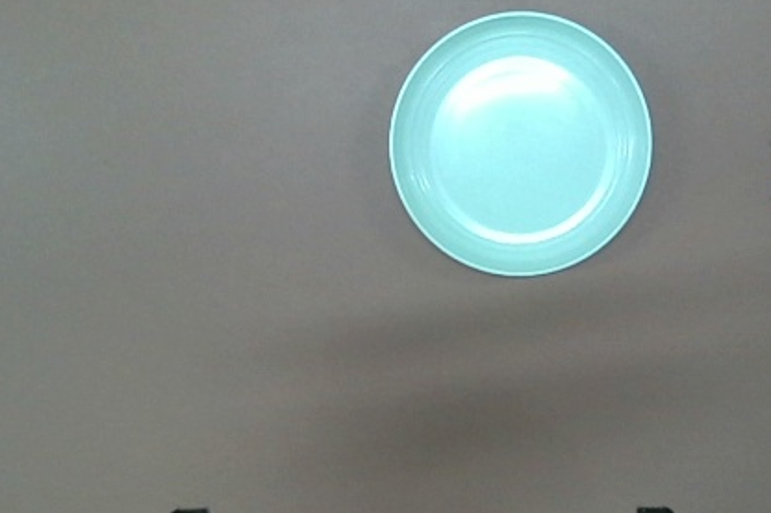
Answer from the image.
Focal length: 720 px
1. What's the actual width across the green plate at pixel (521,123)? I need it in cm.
19.7 cm
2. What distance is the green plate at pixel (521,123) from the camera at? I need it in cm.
55.6 cm
